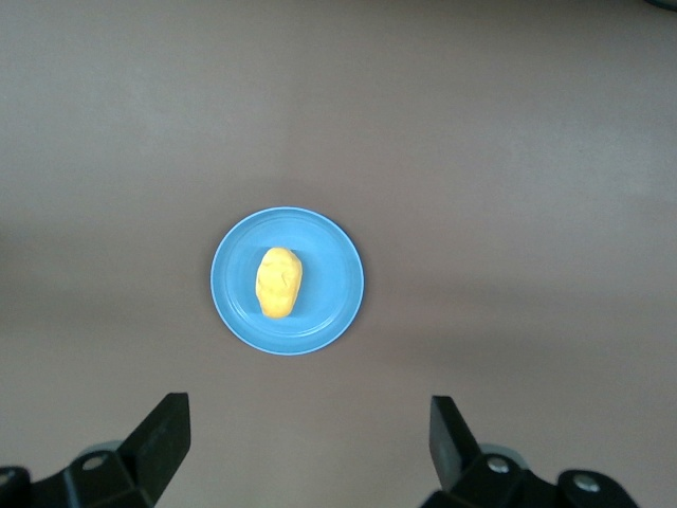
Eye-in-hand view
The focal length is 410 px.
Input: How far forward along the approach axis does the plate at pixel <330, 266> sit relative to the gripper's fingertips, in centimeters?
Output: 38.6
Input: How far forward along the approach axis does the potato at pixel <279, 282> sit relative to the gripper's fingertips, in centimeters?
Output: 33.1
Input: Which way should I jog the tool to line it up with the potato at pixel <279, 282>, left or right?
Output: left
